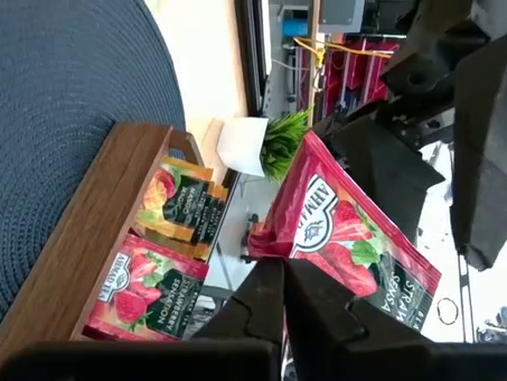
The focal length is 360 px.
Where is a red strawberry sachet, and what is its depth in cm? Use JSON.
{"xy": [151, 286], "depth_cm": 24.0}
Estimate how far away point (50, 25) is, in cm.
21.3
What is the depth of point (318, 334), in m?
0.07
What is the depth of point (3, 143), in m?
0.20
